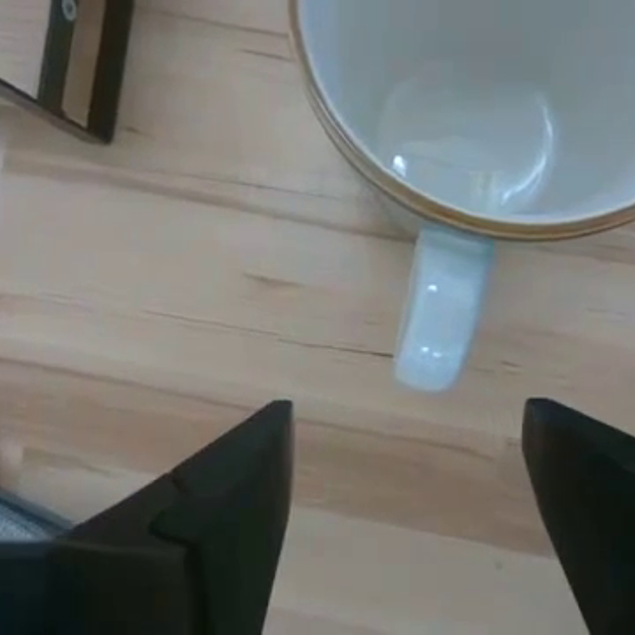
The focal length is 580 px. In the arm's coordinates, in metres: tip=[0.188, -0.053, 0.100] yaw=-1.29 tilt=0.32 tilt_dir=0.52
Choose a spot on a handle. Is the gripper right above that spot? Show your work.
Handle: pixel (433, 327)
Spot straight below the gripper: (407, 395)
Gap right in the image ≈ 0.006 m
Gap up in the image ≈ 0.016 m
Image right, in the arm's axes = (cos(yaw), sin(yaw)) = (cos(-1.29), sin(-1.29)) = (0.277, -0.961)
Image up, in the arm's axes = (-sin(yaw), cos(yaw)) = (0.961, 0.277)
Move = gap right × image right + gap up × image up = 0.006 × (0.277, -0.961) + 0.016 × (0.961, 0.277) = (0.017, -0.001) m
Goal = tip + move = (0.188, -0.053) + (0.017, -0.001) = (0.205, -0.054) m
Length of the move = √(0.017² + (-0.001)²) = 0.017 m
Lined up (within 0.02 m)? 0.017 < 0.02, so yes
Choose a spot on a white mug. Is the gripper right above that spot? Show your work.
White mug: pixel (547, 106)
Spot straight below the gripper: (407, 395)
Gap right in the image ≈ 0.054 m
Gap up in the image ≈ 0.095 m
Image right, in the arm's axes = (cos(yaw), sin(yaw)) = (cos(-1.29), sin(-1.29)) = (0.277, -0.961)
Image up, in the arm's axes = (-sin(yaw), cos(yaw)) = (0.961, 0.277)
Move = gap right × image right + gap up × image up = 0.054 × (0.277, -0.961) + 0.095 × (0.961, 0.277) = (0.106, -0.026) m
Goal = tip + move = (0.188, -0.053) + (0.106, -0.026) = (0.294, -0.079) m
Length of the move = √(0.106² + (-0.026)²) = 0.109 m
Lined up (within 0.02 m)? 0.109 ≥ 0.02, so no
